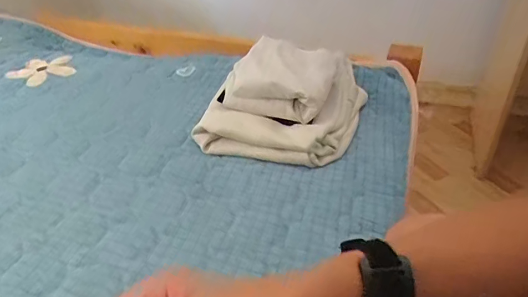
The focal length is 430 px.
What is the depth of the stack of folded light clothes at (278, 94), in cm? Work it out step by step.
Edges: (210, 101), (367, 101)
True size ≈ 27.0 cm
Apparent size = 367 − 210 = 157 px
Distance = focal length × true size ÷ apparent size = 430 × 27.0 ÷ 157 = 73.9 cm
